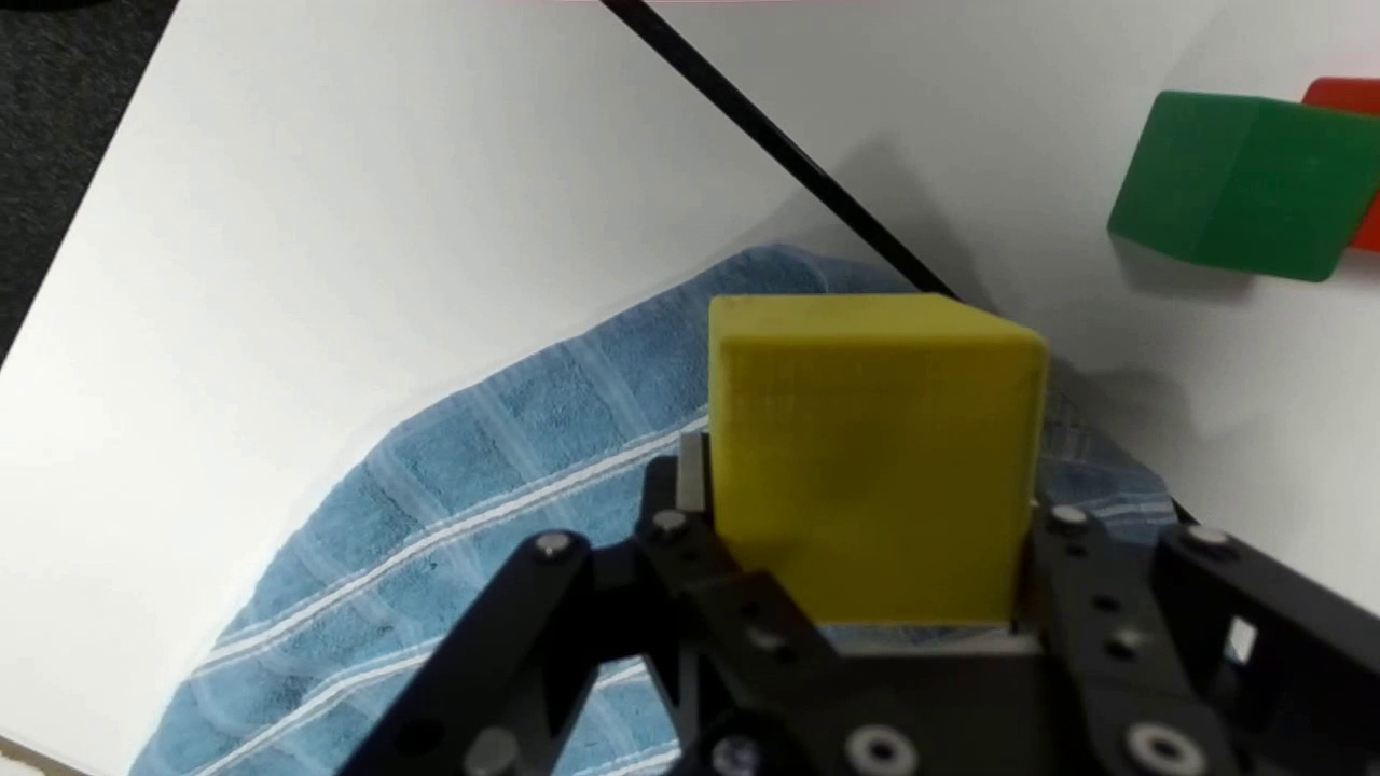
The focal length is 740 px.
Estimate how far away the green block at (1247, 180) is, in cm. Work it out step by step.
True span ≈ 5.1 cm
Edge pixels: (1233, 269), (1261, 98)
Span in pixels = √((1261 - 1233)² + (269 - 98)²) = 173 px
Distance from the camera = focal length × true span / span in pixels = 740 × 5.1 / 173 = 21.8 cm
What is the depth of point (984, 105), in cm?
26.1
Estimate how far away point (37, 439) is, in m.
0.317
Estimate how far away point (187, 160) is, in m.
0.268
